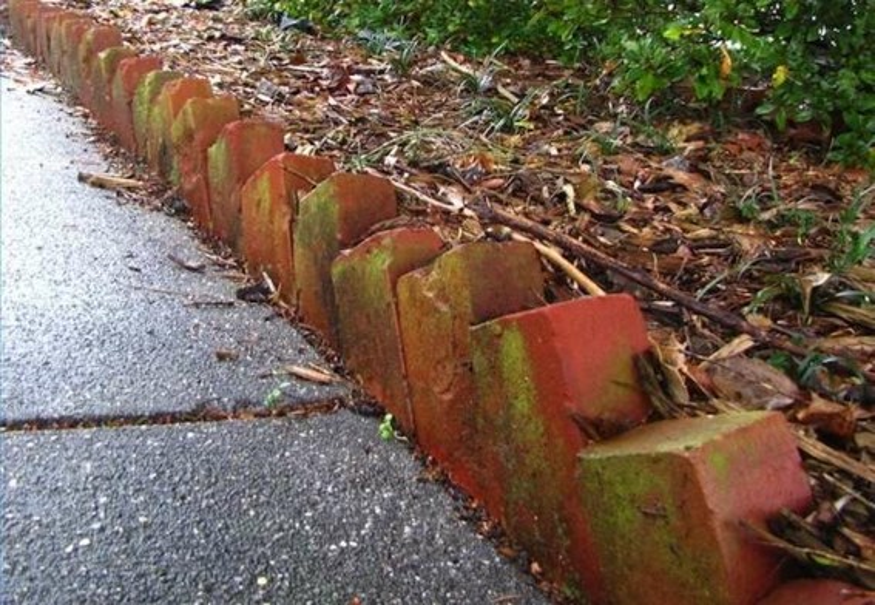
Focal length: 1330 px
What gripper opening do I need for the brick seen at column 551, row 422? Use a full sentence.
The brick seen at column 551, row 422 measures 9.6 cm across.

what is distance of the brick seen at column 551, row 422 to the camera
Use a full sentence.
The camera depth at the brick seen at column 551, row 422 is 75.5 cm.

From where this photo was taken, how far away is the dead stick seen at column 564, row 266? Use a full sentence.
The dead stick seen at column 564, row 266 appears at a camera distance of 91.7 cm.

how far the brick seen at column 551, row 422 from the dead stick seen at column 564, row 266
Use a full sentence.
The brick seen at column 551, row 422 and the dead stick seen at column 564, row 266 sit about 18.8 cm from each other.

